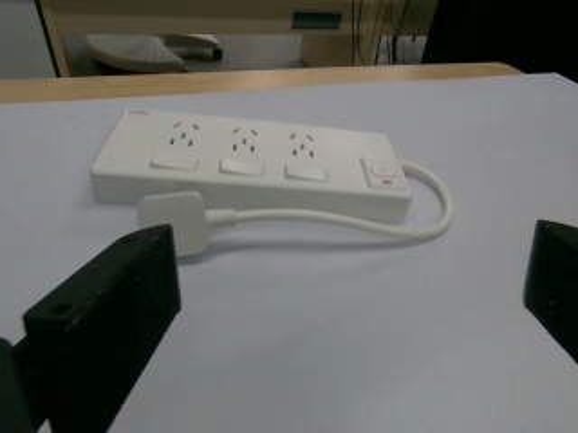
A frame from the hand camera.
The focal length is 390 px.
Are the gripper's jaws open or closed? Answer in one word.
Open
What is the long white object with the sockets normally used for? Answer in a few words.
Powering several electrical devices
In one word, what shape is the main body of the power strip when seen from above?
Rectangular
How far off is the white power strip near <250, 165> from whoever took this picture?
about 0.270 meters
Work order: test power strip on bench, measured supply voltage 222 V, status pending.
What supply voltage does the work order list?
The work order lists a supply voltage of 222 V.
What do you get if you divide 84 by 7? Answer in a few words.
It is 12
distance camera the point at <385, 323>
about 0.220 meters
